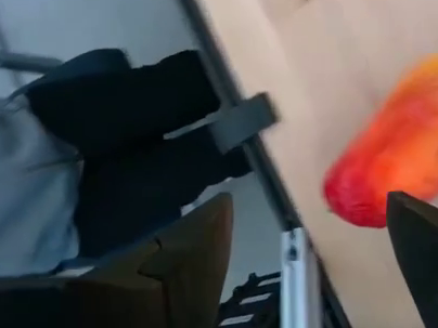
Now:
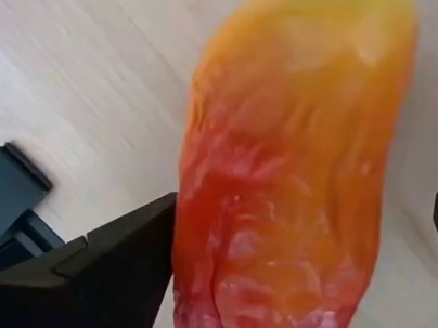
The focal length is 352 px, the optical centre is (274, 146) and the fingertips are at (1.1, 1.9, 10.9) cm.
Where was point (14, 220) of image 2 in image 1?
[250, 135]
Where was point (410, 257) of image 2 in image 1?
out of view
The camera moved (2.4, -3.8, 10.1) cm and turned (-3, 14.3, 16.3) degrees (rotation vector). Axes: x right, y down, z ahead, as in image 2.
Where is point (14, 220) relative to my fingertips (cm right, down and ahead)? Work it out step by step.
In image 1: (250, 135)
Lens distortion: small
Without the rotation = (250, 135) rotated by (3, -14.3, -16.3) degrees = (154, 136)
Disparity in x = 154 − 14 = 140 px
Pixels from centre = 154 − 274 = -120 px
Depth = (focal length × move right − pixels from centre × move ahead) / disparity = (352 × 2.4 − (-120) × 10.1) / 140 = (844.8 − (-1212)) / 140 = 2056.8 / 140 = 14.7 cm
Right of the camera = (x − centre x) × depth / focal length = (14 − 274) × 14.7 / 352 = -10.9 cm
Down from the camera = (y − centre y) × depth / focal length = (220 − 146) × 14.7 / 352 = 3.1 cm
From the fingertips = (right, down, depth) − fingertips = (-10.9, 3.1, 14.7) − (1.1, 1.9, 10.9) = (-12.0, 1.2, 3.8) cm
Between the fingers? no
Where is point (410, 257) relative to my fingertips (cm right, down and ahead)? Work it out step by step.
In image 1: out of view, so can't triangulate
Depth ≈ 12.9 cm
Right of the camera = (x − centre x) × depth / focal length = (410 − 274) × 12.9 / 352 = 5.0 cm
Down from the camera = (y − centre y) × depth / focal length = (257 − 146) × 12.9 / 352 = 4.1 cm
From the fingertips = (right, down, depth) − fingertips = (5.0, 4.1, 12.9) − (1.1, 1.9, 10.9) = (3.9, 2.2, 2.0) cm
Between the fingers? no
